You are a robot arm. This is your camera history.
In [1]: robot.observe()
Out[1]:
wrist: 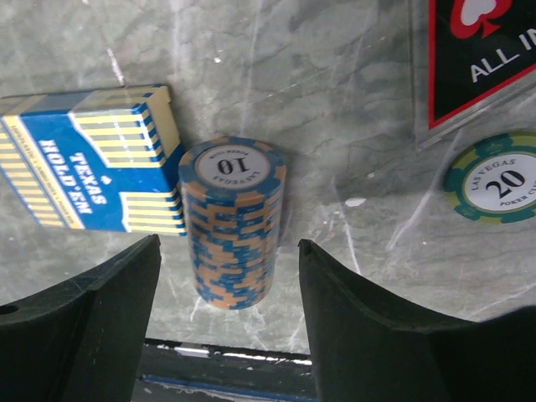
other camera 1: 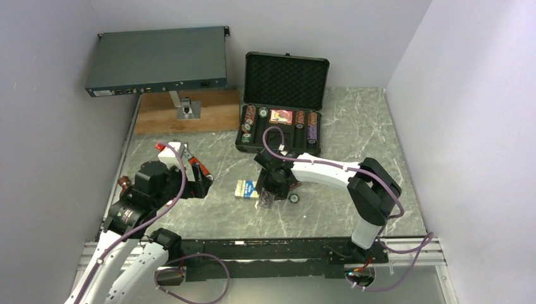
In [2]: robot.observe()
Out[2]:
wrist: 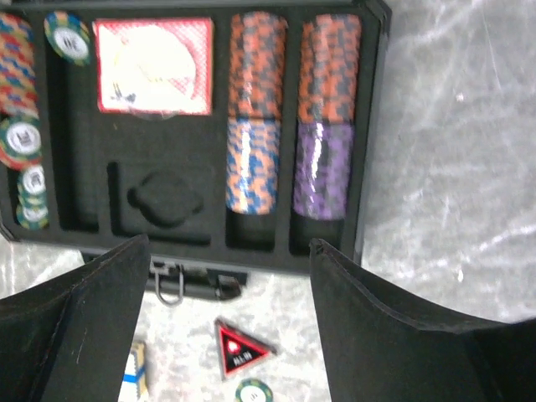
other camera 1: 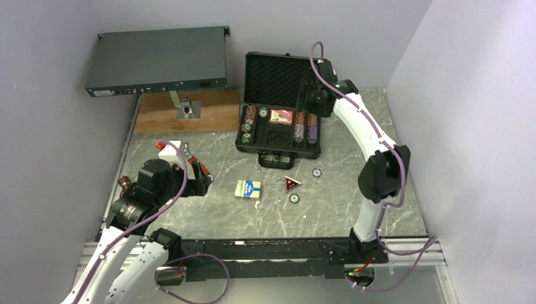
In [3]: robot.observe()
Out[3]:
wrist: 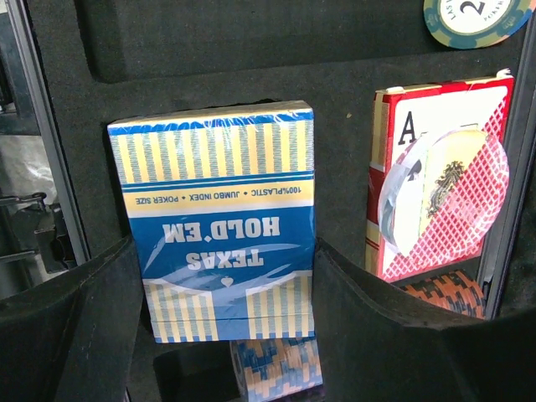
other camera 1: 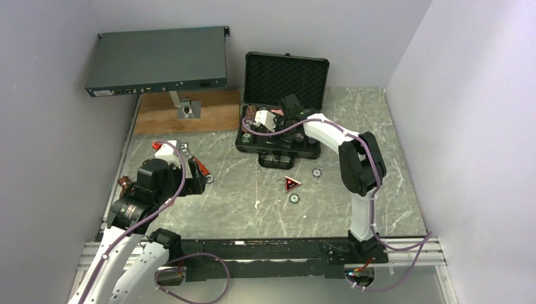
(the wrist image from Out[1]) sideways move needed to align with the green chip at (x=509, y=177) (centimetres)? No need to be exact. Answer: 10 centimetres to the right
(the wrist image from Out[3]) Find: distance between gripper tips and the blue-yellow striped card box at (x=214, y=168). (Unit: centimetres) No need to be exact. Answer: roughly 4 centimetres
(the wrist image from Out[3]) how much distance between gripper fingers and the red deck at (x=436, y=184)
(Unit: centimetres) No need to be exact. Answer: roughly 9 centimetres
